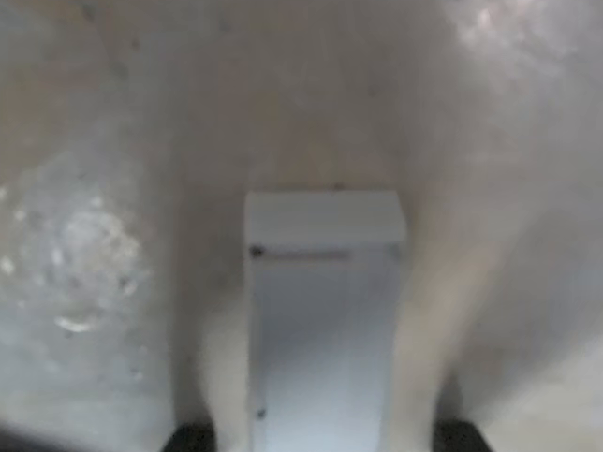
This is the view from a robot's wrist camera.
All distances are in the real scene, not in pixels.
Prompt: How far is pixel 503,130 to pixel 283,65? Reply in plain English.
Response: The direct distance between pixel 503,130 and pixel 283,65 works out to 0.026 m.

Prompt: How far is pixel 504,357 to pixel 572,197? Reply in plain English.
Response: The direct distance between pixel 504,357 and pixel 572,197 works out to 0.026 m.

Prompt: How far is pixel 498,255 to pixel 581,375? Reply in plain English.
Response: The direct distance between pixel 498,255 and pixel 581,375 works out to 0.028 m.

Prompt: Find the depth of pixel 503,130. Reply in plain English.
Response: Relative to the camera, pixel 503,130 sits at a depth of 0.069 m.

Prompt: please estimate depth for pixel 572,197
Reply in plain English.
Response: Looking through the camera, pixel 572,197 is about 0.076 m away.

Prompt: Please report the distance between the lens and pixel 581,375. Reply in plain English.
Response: The image puts pixel 581,375 at a depth of 0.096 m.

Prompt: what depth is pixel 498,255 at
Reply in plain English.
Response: The depth of pixel 498,255 is 0.081 m.

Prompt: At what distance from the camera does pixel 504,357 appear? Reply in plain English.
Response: The camera sees pixel 504,357 at a depth of 0.093 m.

